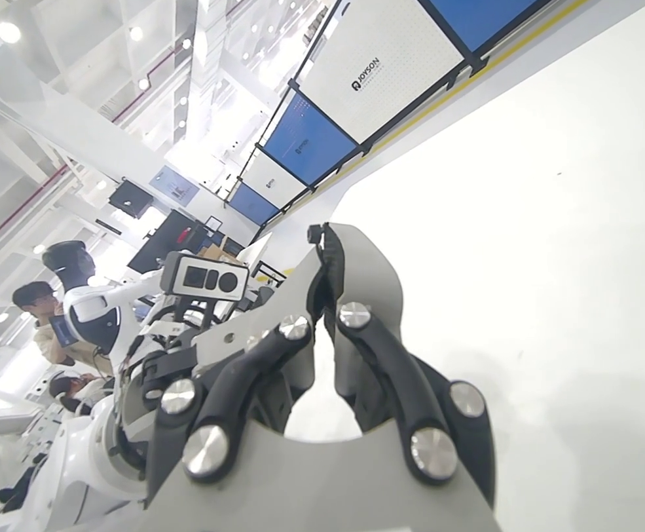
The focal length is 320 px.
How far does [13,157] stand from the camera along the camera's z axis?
5.448m

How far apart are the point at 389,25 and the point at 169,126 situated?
606.6 cm

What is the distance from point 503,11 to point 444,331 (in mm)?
2483

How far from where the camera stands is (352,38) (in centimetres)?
228.7

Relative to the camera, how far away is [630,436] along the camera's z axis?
150mm

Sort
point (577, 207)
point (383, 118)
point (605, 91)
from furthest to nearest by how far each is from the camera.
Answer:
point (383, 118)
point (605, 91)
point (577, 207)

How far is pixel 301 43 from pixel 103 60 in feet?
13.086

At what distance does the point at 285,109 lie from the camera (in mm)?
3247

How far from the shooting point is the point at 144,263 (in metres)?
4.209

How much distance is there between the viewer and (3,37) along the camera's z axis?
425.4cm

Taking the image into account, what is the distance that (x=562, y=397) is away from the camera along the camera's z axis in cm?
18.1

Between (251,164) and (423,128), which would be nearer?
(423,128)

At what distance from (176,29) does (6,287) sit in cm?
644.0

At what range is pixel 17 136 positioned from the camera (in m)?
5.390

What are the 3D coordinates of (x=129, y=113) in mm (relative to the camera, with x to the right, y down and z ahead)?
(-4083, -3315, 6199)

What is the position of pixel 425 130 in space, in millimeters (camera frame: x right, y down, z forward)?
(838, -1085, 2229)

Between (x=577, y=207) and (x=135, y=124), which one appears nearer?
(x=577, y=207)

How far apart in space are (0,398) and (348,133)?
775.2 centimetres

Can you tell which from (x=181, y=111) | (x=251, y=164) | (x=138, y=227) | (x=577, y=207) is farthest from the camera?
(x=181, y=111)

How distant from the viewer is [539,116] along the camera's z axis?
33.4 cm

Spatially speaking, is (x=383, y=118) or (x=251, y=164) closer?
(x=383, y=118)

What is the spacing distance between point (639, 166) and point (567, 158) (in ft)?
0.211

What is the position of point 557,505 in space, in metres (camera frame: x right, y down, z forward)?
(0.125, 0.126, 0.159)
